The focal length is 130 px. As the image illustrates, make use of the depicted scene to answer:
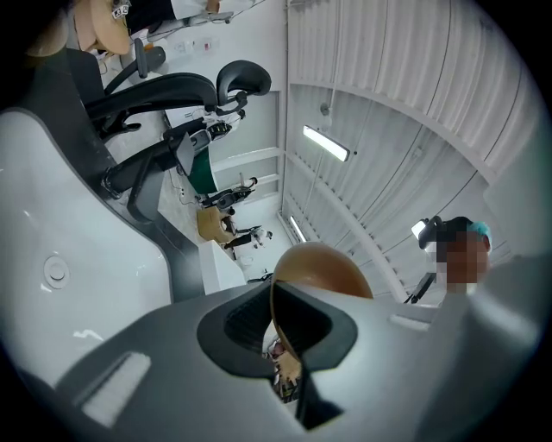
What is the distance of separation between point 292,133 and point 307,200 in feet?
6.445

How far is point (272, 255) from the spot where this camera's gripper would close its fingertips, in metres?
4.691

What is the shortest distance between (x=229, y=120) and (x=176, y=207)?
1.733m

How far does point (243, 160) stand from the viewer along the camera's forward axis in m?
3.589

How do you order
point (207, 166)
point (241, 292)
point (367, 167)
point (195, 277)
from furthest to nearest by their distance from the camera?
point (207, 166) → point (367, 167) → point (195, 277) → point (241, 292)

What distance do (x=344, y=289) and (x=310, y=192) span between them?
3.453 metres

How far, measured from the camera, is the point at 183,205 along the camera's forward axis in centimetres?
201.3

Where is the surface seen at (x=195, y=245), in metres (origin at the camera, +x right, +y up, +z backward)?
(-0.319, -0.115, -0.483)

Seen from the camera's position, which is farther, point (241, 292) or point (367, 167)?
point (367, 167)

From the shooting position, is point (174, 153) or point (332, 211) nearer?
point (174, 153)

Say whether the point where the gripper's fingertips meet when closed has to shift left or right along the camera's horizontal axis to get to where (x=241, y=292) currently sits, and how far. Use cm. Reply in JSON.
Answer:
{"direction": "left", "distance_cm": 3.0}

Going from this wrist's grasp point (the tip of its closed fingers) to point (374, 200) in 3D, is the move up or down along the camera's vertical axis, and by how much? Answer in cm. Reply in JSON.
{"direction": "up", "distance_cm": 31.7}

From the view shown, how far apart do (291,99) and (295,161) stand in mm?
1625

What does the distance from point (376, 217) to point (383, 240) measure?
1.314 ft

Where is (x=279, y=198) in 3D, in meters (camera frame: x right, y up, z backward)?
(0.261, 0.743, -5.117)

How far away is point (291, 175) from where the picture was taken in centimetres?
416.7

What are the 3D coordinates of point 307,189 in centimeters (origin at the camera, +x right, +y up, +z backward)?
(96.2, 79.5, -355.7)

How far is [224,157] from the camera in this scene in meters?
3.378

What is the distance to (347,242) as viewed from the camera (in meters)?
2.623

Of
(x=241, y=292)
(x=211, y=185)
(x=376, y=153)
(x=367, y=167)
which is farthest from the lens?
(x=211, y=185)

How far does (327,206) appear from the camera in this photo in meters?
2.980

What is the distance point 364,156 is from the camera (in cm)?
163.9

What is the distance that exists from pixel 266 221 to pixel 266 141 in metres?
3.070

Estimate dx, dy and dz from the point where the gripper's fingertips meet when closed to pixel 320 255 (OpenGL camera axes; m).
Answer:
(0.047, 0.009, -0.034)

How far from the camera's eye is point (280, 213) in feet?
18.086

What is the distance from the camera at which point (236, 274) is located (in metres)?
1.785

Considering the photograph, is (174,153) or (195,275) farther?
(195,275)
